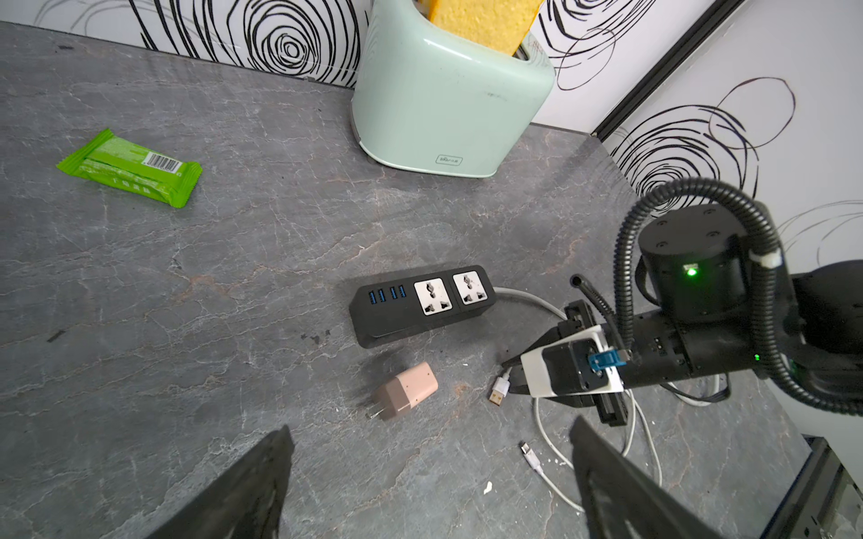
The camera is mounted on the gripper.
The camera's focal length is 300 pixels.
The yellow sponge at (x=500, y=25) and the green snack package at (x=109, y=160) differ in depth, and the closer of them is the green snack package.
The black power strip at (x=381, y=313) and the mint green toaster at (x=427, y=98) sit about 22 centimetres from each other.
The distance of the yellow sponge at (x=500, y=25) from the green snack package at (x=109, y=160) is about 38 centimetres.
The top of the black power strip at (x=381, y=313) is 3 centimetres above the table.
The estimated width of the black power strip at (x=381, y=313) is 5 centimetres.
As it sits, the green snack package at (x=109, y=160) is 2 centimetres tall.
